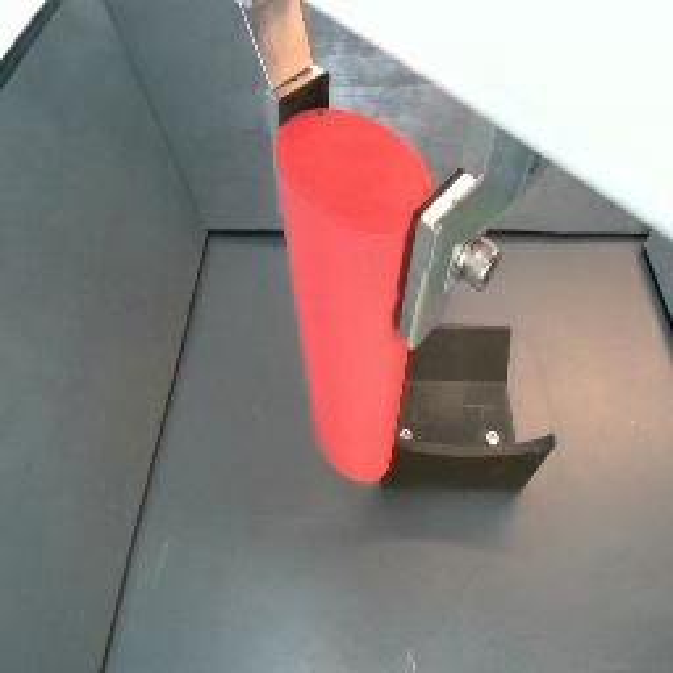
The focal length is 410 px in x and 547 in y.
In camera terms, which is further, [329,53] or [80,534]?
[329,53]

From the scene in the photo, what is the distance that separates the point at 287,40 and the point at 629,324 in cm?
42.9

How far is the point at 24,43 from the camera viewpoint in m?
0.359

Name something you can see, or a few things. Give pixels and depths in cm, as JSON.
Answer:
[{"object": "tall red oval peg", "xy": [350, 316], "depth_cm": 14.5}]

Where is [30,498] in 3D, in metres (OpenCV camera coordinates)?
(-0.217, 0.087, 0.297)

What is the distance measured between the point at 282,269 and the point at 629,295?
1.222 feet

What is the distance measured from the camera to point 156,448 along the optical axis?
38.6 centimetres

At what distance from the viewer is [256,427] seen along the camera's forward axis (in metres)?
0.390

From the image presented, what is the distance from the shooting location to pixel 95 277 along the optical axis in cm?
37.3

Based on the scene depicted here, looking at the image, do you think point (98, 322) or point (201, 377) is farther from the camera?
point (201, 377)

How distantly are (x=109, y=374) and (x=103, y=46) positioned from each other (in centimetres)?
26.9

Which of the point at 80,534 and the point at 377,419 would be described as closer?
the point at 377,419

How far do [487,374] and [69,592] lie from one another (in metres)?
0.370

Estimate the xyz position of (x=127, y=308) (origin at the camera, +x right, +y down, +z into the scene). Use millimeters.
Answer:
(-192, -22, 391)

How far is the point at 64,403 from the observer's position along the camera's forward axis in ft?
1.076

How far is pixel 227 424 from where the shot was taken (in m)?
0.393

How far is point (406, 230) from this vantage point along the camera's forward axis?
0.122m

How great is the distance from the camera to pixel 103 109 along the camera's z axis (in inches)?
16.44
